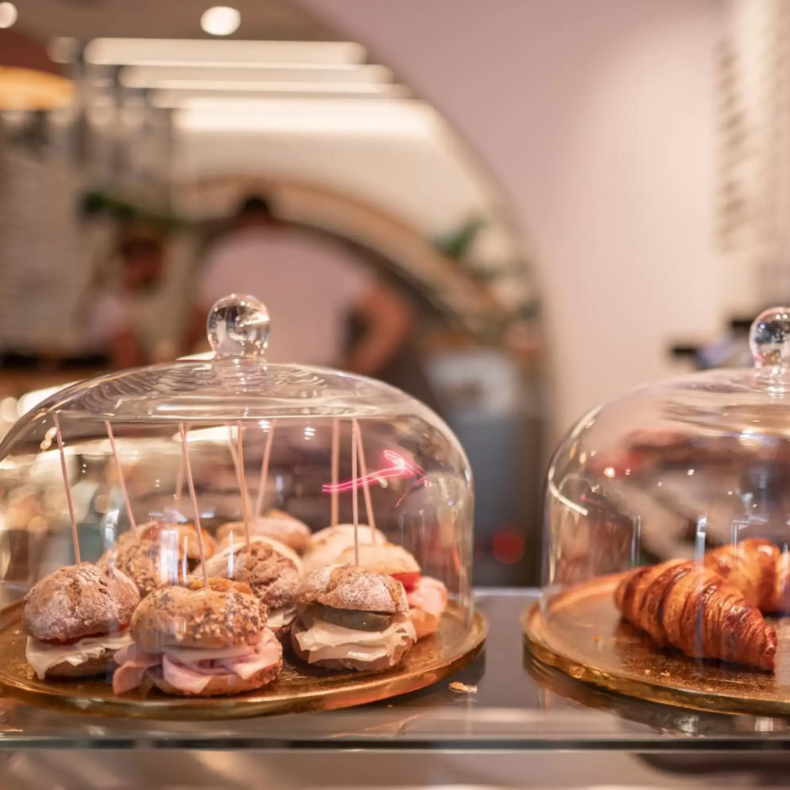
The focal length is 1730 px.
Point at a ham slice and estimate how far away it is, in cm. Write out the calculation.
Location: (196, 663)
Edges: (112, 675), (281, 654)
Size in the image = √((281 - 112)² + (675 - 654)²) = 170 px
Physical size ≈ 8.8 cm
Distance from the camera = focal length · physical size / size in the image = 1730 · 8.8 / 170 = 89.6 cm
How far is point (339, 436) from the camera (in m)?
1.085
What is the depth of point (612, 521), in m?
1.116
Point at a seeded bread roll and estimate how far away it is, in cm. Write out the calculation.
Location: (199, 616)
Edges: (130, 625), (268, 610)
Size in the image = √((268 - 130)² + (625 - 610)²) = 139 px
Physical size ≈ 7.2 cm
Distance from the camera = focal length · physical size / size in the image = 1730 · 7.2 / 139 = 89.6 cm
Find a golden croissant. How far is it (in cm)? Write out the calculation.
Location: (695, 613)
Edges: (621, 581), (775, 649)
Size in the image = √((775 - 621)² + (649 - 581)²) = 168 px
Physical size ≈ 9.5 cm
Distance from the camera = focal length · physical size / size in the image = 1730 · 9.5 / 168 = 97.8 cm
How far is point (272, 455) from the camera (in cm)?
109.1
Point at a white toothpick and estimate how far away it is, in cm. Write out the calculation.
Location: (193, 503)
Edges: (181, 423), (206, 586)
Size in the image = √((206 - 181)² + (586 - 423)²) = 165 px
Physical size ≈ 9.7 cm
Distance from the camera = focal length · physical size / size in the image = 1730 · 9.7 / 165 = 101.7 cm
